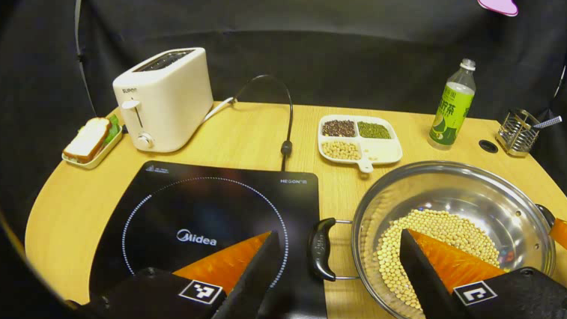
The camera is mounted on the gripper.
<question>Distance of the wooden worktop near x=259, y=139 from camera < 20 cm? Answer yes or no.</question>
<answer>No.</answer>
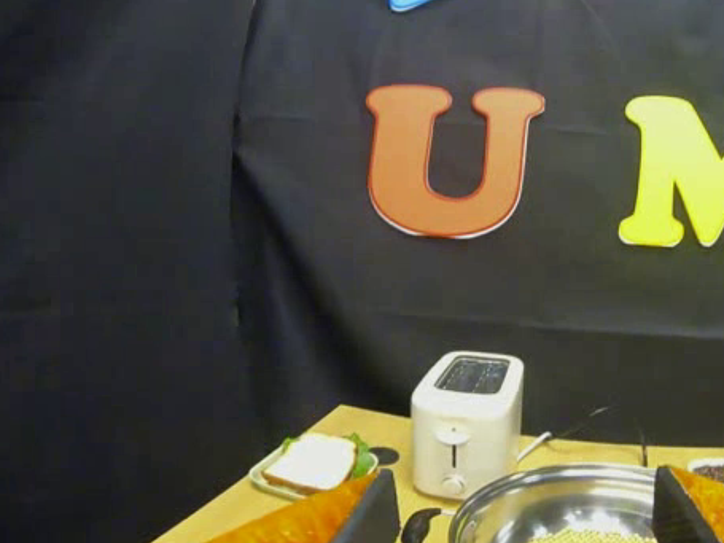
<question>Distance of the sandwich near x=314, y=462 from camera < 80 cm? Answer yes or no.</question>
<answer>Yes.</answer>
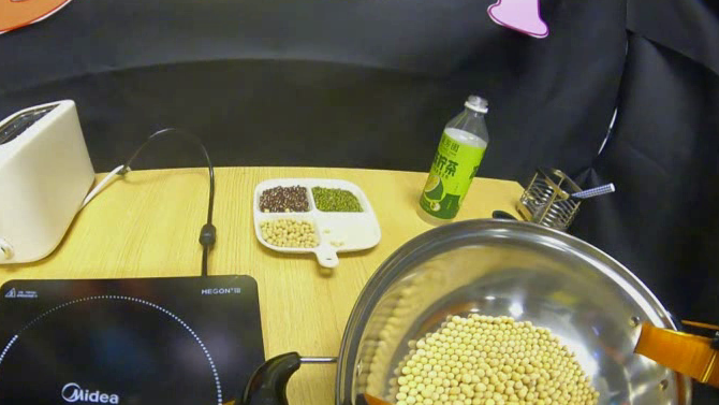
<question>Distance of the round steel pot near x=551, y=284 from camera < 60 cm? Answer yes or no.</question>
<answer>Yes.</answer>
